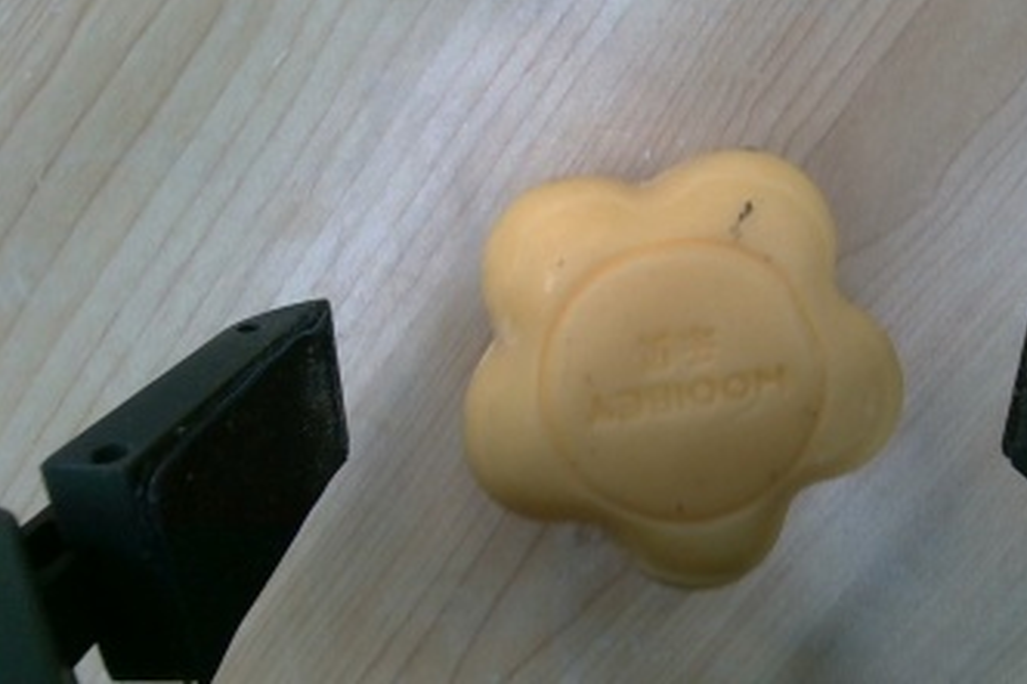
To fit around the flower-shaped yellow soap bar, the fingers should spread 2.4 inches.
